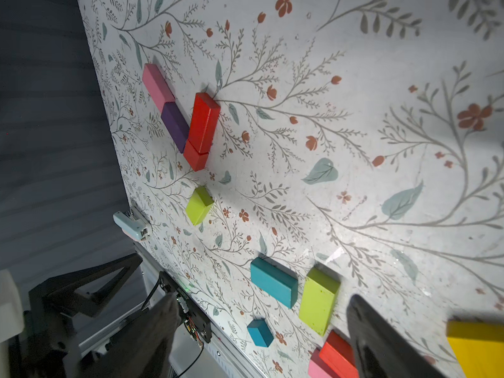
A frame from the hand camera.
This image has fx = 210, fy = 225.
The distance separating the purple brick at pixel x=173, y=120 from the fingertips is 259 millimetres.
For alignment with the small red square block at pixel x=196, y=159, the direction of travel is left.
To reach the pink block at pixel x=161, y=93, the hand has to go left.
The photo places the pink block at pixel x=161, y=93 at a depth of 284 millimetres.
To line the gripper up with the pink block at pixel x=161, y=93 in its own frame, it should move 140 millimetres to the left and 63 millimetres up.
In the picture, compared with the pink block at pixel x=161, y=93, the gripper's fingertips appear lower.
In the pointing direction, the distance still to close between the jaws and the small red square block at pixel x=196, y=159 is 195 millimetres.
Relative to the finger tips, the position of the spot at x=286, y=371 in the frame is lower.
